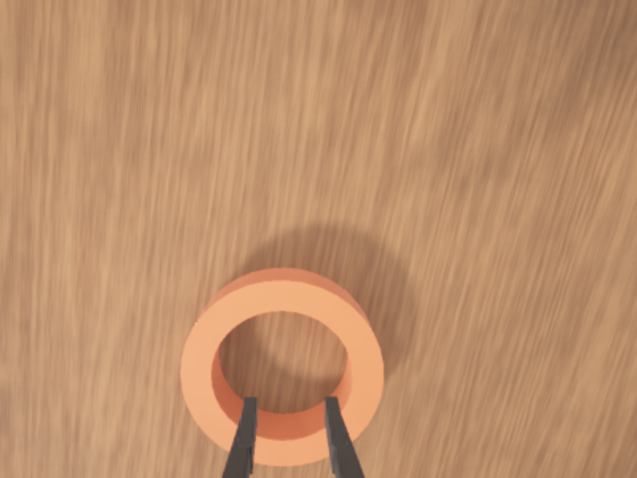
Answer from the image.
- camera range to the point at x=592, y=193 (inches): 9.3
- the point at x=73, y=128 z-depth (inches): 8.4
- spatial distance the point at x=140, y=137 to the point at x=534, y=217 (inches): 8.5
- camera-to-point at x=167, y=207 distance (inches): 8.8
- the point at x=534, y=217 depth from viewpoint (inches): 9.3
